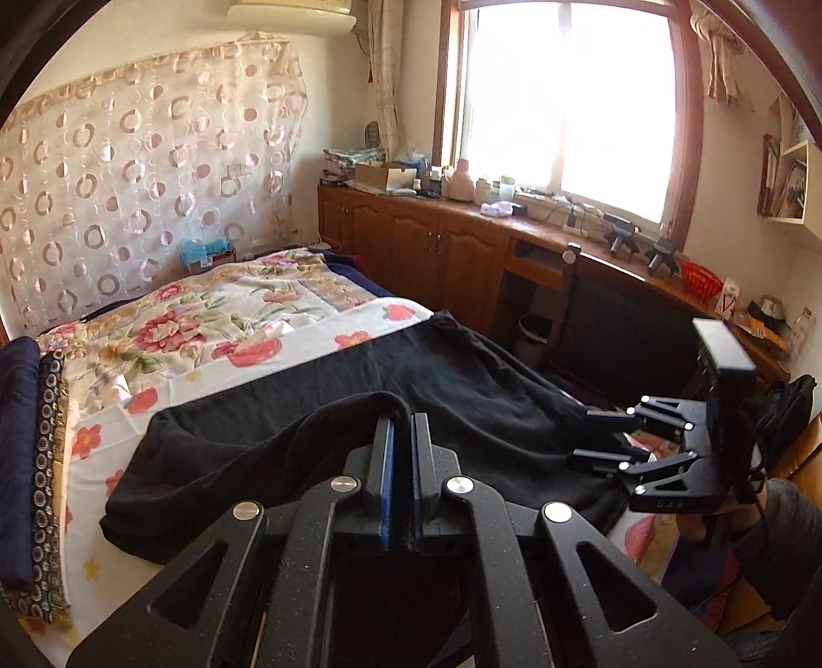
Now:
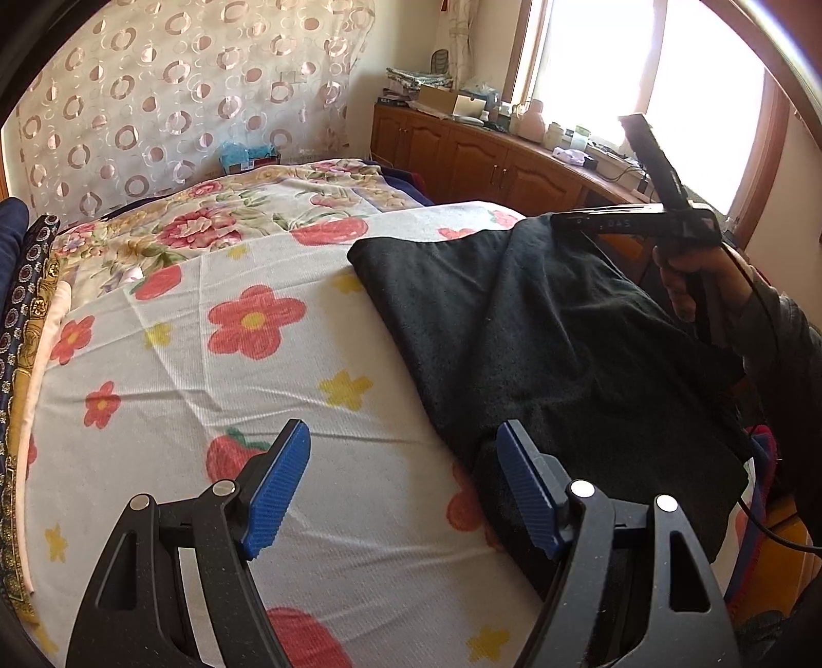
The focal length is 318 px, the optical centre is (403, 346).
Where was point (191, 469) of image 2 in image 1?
hidden
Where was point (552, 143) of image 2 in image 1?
[481, 199]
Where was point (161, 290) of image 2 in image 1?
[145, 407]
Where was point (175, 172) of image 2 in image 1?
[141, 270]
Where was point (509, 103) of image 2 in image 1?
[438, 167]
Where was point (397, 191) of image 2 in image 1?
[340, 278]
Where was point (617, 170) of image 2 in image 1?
[546, 210]
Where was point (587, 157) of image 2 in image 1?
[515, 205]
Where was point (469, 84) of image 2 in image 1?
[400, 153]
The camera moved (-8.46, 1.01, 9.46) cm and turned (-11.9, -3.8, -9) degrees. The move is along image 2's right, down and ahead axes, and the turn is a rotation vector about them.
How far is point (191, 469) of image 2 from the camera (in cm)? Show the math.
Same point in image 1: hidden, so can't triangulate
Depth ~ 11.4 cm
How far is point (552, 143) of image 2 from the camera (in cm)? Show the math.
Same point in image 1: (481, 199)
Lens distortion: too large to triangulate
Depth ~ 115.6 cm
